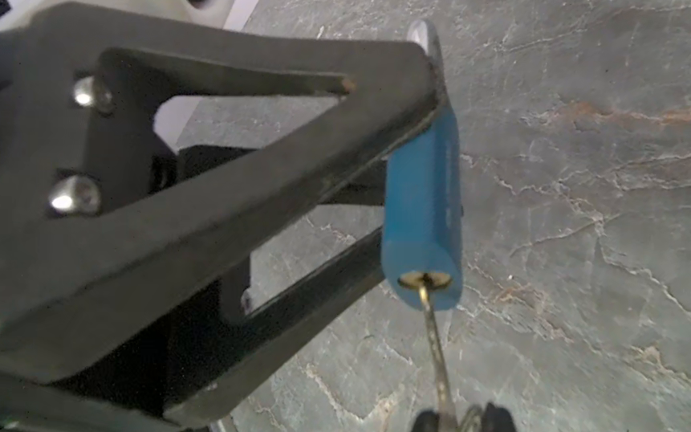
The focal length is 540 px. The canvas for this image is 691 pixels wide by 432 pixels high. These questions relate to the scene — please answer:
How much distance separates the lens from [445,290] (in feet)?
0.370

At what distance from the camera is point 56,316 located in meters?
0.093

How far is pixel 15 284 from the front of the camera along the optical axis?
0.092 m

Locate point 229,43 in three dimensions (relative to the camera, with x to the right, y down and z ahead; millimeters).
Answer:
(-23, -34, 116)

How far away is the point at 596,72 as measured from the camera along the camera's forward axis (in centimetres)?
23.7

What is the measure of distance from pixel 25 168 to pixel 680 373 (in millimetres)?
195

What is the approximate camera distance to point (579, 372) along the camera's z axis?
0.207 metres

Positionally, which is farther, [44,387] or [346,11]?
[346,11]

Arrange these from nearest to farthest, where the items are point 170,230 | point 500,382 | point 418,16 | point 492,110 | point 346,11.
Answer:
point 170,230 → point 500,382 → point 492,110 → point 418,16 → point 346,11

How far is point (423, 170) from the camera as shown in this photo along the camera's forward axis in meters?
0.103

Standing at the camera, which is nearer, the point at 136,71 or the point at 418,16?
the point at 136,71

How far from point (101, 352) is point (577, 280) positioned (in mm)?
177

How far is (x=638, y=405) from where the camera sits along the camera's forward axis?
187mm

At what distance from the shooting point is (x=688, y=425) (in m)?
0.173

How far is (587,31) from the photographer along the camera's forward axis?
0.247 meters

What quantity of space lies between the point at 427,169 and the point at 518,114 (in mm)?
186

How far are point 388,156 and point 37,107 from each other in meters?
0.063

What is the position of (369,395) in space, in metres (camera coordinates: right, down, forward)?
(0.016, 0.083, 0.291)

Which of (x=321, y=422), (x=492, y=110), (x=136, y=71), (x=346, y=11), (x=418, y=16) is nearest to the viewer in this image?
(x=136, y=71)

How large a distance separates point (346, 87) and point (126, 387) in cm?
7.2

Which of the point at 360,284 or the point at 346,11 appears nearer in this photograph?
the point at 360,284

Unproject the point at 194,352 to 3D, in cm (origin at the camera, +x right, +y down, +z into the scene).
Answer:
(-3.2, 2.7, 13.7)
